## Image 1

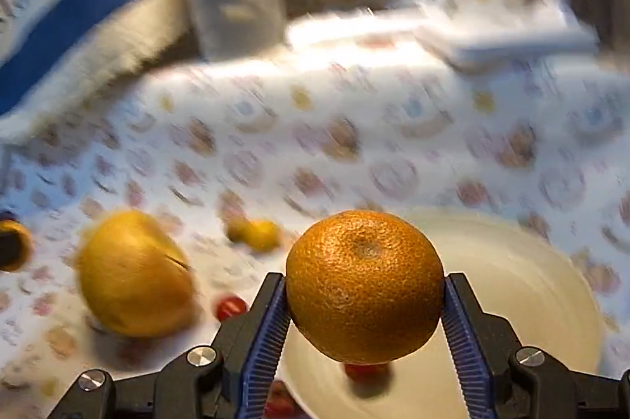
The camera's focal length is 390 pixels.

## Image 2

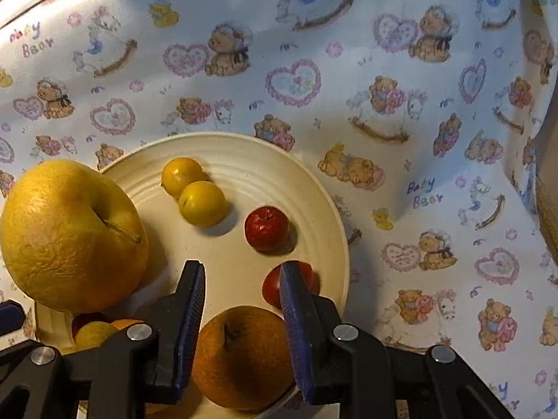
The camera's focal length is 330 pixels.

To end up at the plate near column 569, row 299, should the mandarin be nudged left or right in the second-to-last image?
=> Right
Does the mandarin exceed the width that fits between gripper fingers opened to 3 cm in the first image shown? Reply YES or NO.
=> YES
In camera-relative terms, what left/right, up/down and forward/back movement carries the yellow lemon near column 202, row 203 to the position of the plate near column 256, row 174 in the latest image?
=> 3.2 cm to the right / 1.8 cm up / 1.8 cm forward
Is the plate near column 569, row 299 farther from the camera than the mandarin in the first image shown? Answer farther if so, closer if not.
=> Farther
